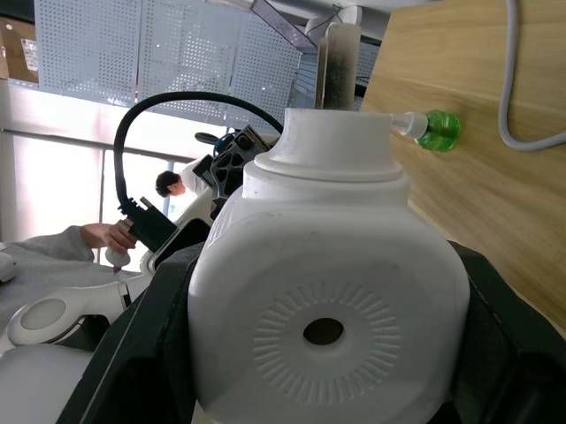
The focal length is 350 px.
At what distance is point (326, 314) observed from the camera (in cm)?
6.7

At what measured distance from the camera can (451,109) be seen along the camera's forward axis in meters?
0.41

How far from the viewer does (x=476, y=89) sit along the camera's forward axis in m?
0.38

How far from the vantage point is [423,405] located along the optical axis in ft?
0.23

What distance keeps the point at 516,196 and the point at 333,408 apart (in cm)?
31.9

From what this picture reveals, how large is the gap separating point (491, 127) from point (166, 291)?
1.256 feet

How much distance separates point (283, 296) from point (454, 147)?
15.73 inches

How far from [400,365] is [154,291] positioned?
0.171 feet

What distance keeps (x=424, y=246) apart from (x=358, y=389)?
34 millimetres

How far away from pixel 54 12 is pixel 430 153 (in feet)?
4.75

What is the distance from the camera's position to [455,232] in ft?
1.24

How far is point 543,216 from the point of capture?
0.933 ft

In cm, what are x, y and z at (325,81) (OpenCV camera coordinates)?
(0.9, -2.8, 7.2)

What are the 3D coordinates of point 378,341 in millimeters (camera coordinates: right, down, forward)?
(20, 26, 69)

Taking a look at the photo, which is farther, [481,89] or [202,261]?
[481,89]

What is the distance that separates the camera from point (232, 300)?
64 millimetres

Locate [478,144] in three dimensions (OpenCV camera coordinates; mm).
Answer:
(209, -74, 362)

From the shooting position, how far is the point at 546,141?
0.28 meters

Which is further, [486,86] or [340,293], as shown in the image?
[486,86]

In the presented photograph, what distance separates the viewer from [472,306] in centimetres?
6.8

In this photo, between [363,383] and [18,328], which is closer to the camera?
[363,383]
